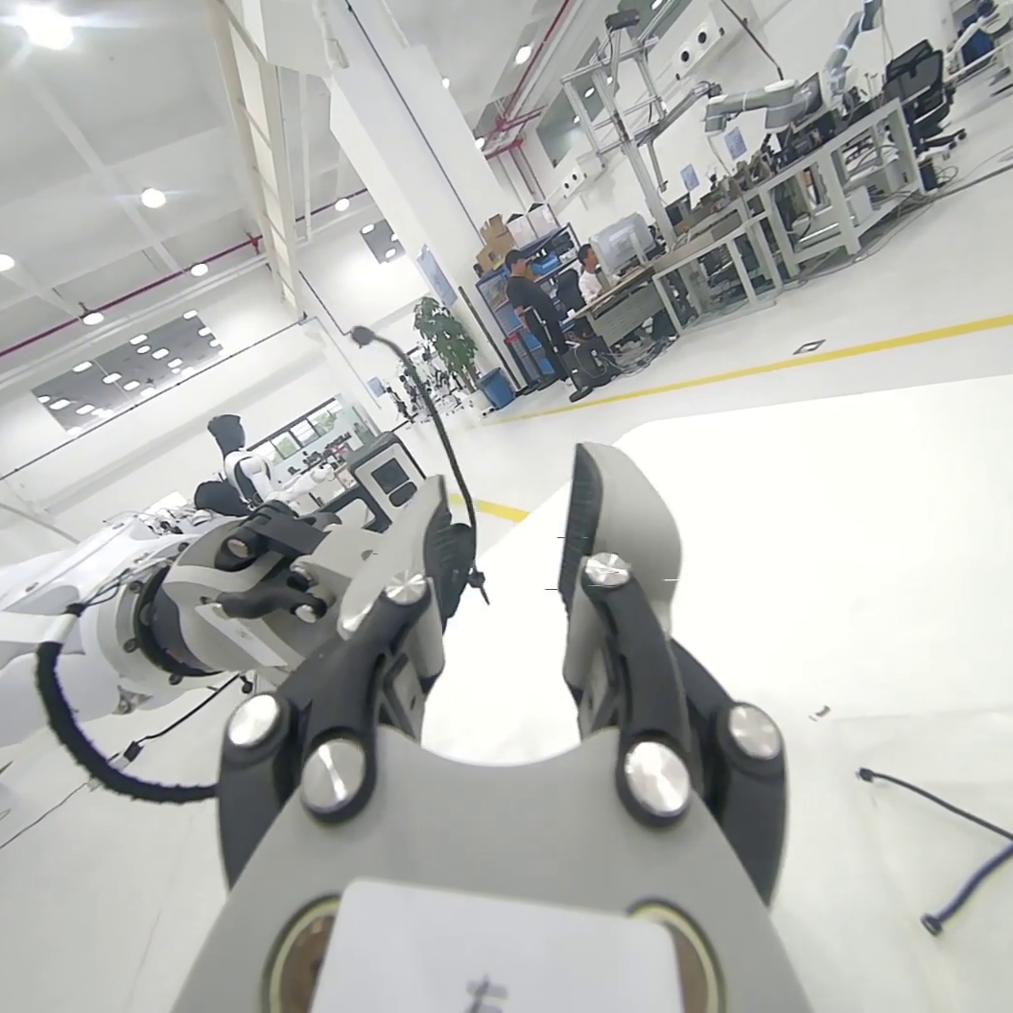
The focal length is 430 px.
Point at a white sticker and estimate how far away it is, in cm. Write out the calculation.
Pixel: (408, 948)
Edges: (330, 946), (672, 946)
Size in the image = 672 - 330 = 342 px
True size: about 3.5 cm
Distance from the camera = focal length * true size / size in the image = 430 * 3.5 / 342 = 4.4 cm
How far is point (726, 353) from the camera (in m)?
3.010
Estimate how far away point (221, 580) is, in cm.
15.7
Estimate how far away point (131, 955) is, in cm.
128.8
